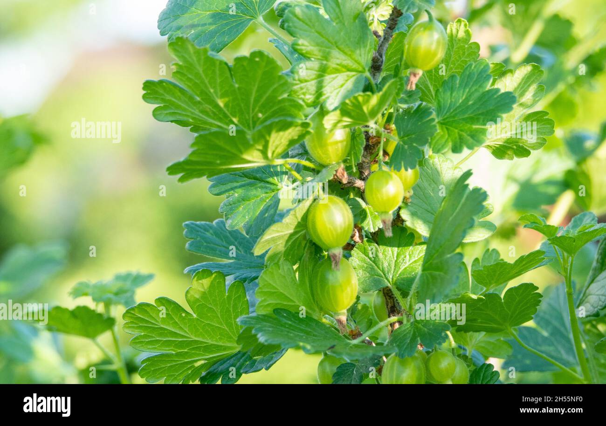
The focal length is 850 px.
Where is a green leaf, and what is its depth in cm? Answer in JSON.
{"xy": [228, 110], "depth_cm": 26.0}
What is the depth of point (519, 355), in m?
0.374
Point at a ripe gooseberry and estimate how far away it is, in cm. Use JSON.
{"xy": [424, 48], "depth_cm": 26.2}
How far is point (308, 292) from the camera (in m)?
0.284
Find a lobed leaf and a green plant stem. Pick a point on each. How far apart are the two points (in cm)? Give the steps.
Lobed leaf: pixel (188, 329), depth ≈ 29.4 cm
Green plant stem: pixel (575, 323), depth ≈ 31.7 cm
Offset across the image ≈ 14.1 cm
Depth offset = 31.7 − 29.4 = 2.3 cm
Straight-line distance = √(offset across the image² + depth offset²) = √(14.1² + 2.3²) = 14.3 cm
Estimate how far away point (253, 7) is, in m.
0.299
